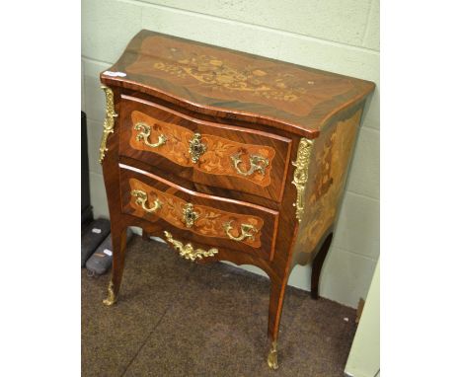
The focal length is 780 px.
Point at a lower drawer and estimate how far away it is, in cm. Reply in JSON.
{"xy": [198, 213], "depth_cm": 210.9}
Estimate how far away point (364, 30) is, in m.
2.14
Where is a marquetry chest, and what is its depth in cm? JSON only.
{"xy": [227, 158], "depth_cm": 199.1}
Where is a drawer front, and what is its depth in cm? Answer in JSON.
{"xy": [204, 149], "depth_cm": 199.8}
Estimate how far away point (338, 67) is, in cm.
221.2
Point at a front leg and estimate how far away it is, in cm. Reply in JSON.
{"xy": [275, 318], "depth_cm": 223.8}
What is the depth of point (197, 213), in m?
2.11
